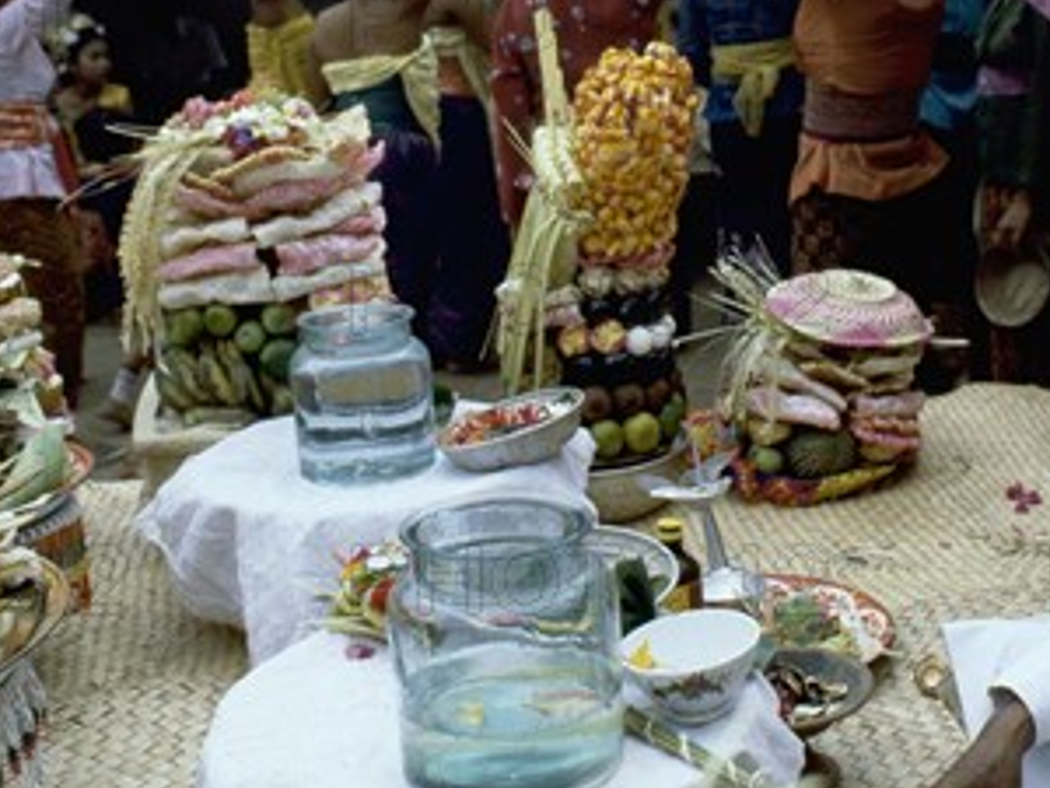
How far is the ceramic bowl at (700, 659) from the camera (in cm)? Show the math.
Endpoints: (621, 662), (760, 662)
True size: about 17.7 cm
Size in pixels = 760 - 621 = 139 px
Focal length: about 1640 px
Depth = focal length * true size / size in pixels = 1640 * 17.7 / 139 = 208.8 cm
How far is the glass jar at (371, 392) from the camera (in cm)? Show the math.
Endpoints: (362, 303), (362, 484)
True size: about 33.0 cm
Size in pixels = 484 - 303 = 181 px
Depth = focal length * true size / size in pixels = 1640 * 33.0 / 181 = 299.0 cm
